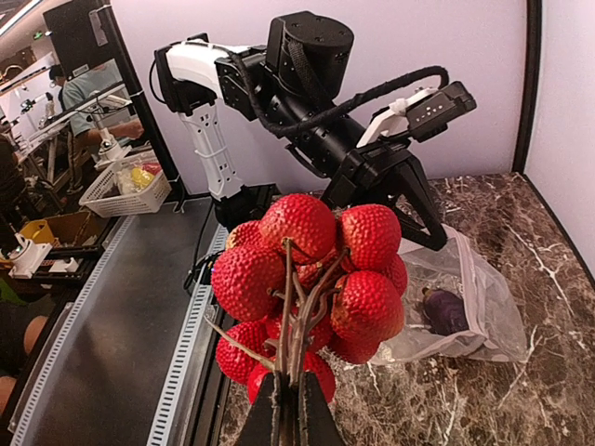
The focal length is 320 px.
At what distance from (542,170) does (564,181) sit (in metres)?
0.103

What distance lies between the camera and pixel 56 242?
1.322 metres

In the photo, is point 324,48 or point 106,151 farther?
point 106,151

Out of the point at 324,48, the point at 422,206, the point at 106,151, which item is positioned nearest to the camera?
the point at 324,48

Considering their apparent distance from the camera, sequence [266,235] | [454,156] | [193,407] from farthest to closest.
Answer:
[454,156], [193,407], [266,235]

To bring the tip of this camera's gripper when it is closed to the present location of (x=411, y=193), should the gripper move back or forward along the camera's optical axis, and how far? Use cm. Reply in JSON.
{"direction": "forward", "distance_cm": 14.7}

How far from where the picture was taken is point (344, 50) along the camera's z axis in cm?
21.8

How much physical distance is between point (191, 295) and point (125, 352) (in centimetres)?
19.0

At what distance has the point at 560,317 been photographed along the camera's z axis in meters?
0.406

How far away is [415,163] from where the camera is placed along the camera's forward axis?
256 mm

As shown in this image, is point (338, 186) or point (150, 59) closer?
point (338, 186)

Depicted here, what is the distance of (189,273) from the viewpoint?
68.9 cm

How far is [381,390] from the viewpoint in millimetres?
421

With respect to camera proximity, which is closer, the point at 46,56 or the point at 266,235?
the point at 266,235

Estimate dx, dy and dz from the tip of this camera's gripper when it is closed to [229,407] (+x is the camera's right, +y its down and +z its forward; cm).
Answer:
(-9.6, 24.4, 35.5)

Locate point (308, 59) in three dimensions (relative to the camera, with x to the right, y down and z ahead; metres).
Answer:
(0.015, -0.126, 0.224)

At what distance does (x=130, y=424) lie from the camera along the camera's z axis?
436mm

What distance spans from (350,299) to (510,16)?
82.2 centimetres

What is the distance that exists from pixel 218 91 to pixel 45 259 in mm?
934

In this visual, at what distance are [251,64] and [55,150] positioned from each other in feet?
12.178

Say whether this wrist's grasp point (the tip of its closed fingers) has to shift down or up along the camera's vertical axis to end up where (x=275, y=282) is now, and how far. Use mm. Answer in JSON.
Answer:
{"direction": "up", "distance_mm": 25}

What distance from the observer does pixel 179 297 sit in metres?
0.650

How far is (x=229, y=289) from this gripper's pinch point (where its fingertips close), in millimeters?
56

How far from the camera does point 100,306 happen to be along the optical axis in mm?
674

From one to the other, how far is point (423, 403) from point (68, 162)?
403.7 centimetres

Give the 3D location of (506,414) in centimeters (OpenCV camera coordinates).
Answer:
(31.7, 27.9, 33.0)

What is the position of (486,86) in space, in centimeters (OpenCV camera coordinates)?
(50.1, -34.6, 64.8)
